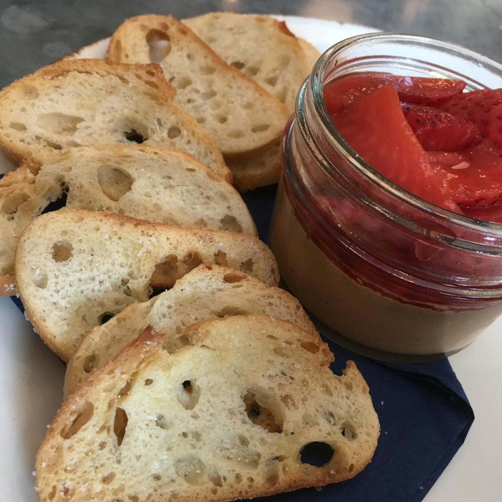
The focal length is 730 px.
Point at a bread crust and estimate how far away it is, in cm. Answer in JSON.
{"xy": [113, 266], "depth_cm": 16.4}
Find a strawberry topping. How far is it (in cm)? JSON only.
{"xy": [501, 116], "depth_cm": 16.6}
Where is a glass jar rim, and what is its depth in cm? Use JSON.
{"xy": [407, 197], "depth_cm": 14.5}
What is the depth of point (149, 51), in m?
0.221
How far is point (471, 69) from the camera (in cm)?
20.0
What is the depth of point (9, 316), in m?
0.165
